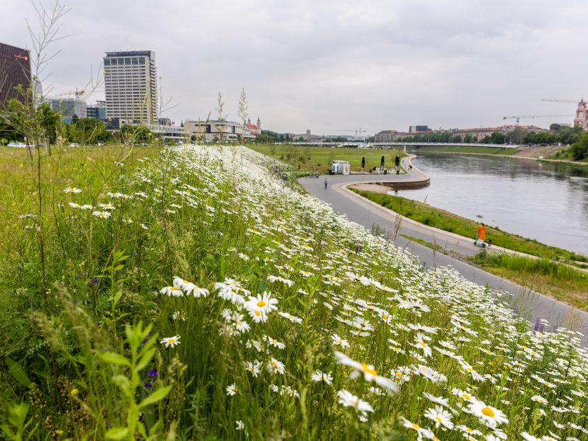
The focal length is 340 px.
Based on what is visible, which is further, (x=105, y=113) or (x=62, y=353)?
(x=105, y=113)

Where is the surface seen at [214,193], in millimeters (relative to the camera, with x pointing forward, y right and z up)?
(5954, -1368, 473)

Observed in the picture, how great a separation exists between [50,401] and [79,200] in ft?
7.20

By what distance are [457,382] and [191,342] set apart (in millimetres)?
2262

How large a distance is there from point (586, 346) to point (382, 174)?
45543 millimetres

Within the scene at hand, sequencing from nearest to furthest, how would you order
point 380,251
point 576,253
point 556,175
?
point 380,251, point 576,253, point 556,175

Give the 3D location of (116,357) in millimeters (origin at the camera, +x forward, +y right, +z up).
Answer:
(918, -474, -366)

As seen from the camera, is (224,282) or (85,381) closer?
(85,381)

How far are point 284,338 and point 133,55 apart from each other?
203 inches

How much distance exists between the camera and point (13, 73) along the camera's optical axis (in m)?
3.39

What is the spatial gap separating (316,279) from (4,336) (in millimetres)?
2308

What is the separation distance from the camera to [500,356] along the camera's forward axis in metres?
3.38

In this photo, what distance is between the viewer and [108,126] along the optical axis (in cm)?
549

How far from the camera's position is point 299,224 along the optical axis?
307 inches

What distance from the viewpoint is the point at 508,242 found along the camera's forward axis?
18.3 m

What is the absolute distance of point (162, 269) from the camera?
111 inches

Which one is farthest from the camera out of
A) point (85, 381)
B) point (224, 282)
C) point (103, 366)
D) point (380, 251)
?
point (380, 251)

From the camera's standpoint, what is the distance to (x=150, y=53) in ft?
27.1

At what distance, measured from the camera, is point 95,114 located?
16.3 ft

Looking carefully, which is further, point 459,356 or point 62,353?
point 459,356

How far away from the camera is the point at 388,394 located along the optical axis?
2104 mm

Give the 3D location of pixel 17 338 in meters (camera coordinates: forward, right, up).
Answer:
(2.12, -1.70, -0.73)

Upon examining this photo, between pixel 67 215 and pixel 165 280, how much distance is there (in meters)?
1.64
